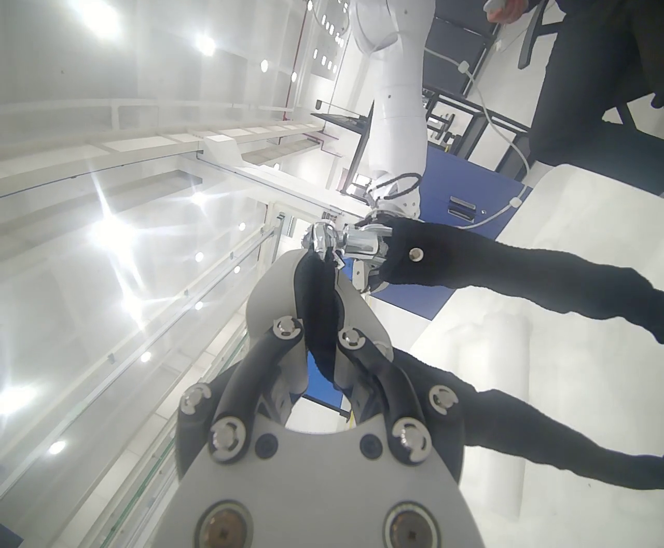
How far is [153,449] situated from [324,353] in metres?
5.285

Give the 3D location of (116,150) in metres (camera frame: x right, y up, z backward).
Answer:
(-2.087, 1.248, -2.381)

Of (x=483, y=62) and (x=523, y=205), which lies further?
(x=483, y=62)

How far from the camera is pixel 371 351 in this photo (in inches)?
3.17

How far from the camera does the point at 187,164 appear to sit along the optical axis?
323.6cm

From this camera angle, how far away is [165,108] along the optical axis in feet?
9.160

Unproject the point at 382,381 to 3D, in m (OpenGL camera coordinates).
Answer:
(0.019, -0.033, -0.070)

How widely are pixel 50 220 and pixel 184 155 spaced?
1669 mm

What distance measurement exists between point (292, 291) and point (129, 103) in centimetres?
349.9

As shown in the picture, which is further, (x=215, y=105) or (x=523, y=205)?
(x=215, y=105)

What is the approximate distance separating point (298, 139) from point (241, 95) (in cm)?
175.9

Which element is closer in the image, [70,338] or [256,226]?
[70,338]

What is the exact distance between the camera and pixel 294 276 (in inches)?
4.44

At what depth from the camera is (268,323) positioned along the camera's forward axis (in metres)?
0.098

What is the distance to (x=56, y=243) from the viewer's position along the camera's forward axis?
2.203m

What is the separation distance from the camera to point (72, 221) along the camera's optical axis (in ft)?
7.429

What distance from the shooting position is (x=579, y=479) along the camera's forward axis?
0.754 ft

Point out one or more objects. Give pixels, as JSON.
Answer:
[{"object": "lock", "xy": [418, 255]}]
